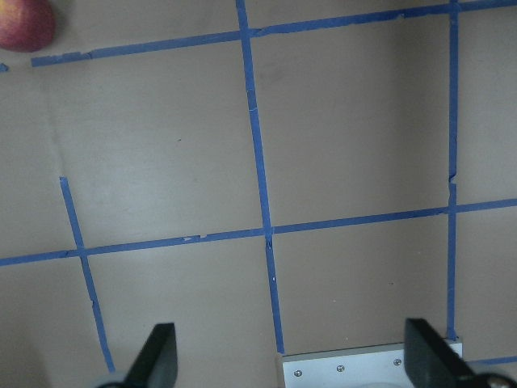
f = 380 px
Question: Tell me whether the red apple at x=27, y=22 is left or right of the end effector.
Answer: Left!

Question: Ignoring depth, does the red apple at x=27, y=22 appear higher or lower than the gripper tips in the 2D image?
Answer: In the 2D image, the red apple at x=27, y=22 appears higher than the gripper tips.

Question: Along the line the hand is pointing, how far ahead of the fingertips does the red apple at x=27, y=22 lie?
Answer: 0.240 metres in the pointing direction.

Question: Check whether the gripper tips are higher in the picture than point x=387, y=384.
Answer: Yes.

